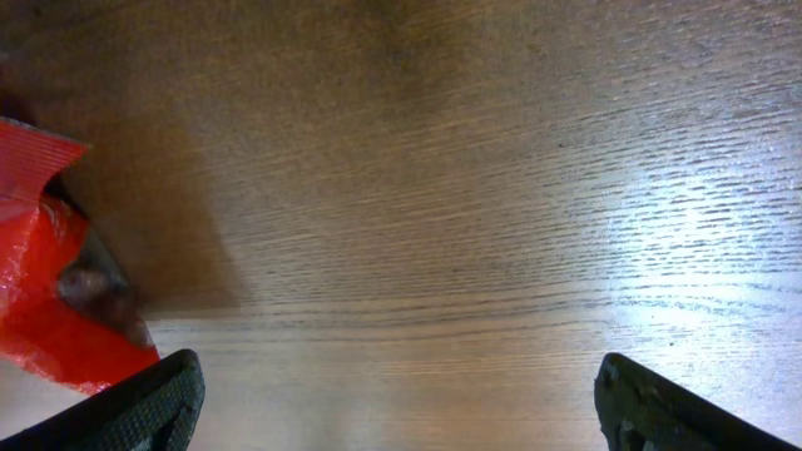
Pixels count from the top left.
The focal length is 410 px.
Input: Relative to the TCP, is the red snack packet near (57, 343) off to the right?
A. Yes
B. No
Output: B.
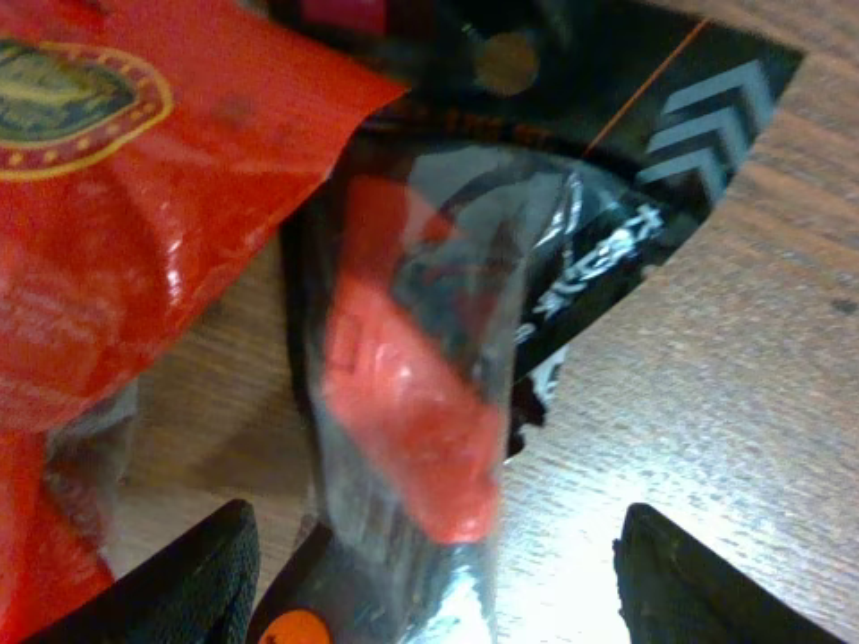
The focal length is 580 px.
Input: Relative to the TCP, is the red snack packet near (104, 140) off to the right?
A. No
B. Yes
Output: A.
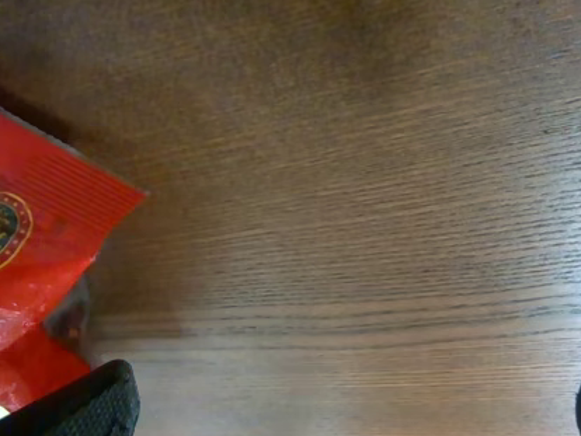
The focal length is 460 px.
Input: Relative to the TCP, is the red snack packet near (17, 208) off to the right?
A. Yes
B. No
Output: B.
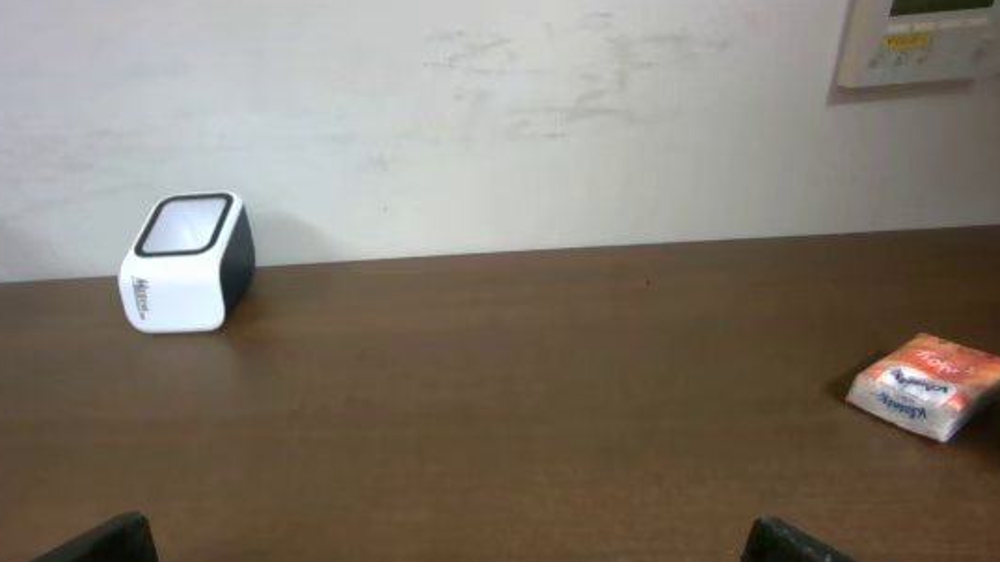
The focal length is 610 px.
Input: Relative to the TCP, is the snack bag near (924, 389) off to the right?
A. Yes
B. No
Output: A.
